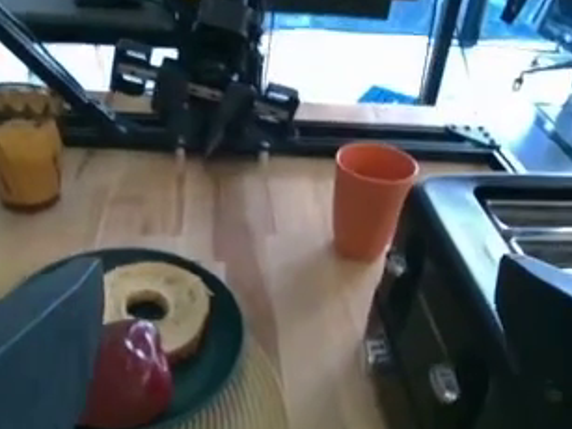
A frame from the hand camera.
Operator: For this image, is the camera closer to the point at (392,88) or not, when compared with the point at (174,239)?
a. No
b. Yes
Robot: a
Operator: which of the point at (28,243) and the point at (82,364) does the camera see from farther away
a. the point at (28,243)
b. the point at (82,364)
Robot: a
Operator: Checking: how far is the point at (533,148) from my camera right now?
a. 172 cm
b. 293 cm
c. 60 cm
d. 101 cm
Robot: b
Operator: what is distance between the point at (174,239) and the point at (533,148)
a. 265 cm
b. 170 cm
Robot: a
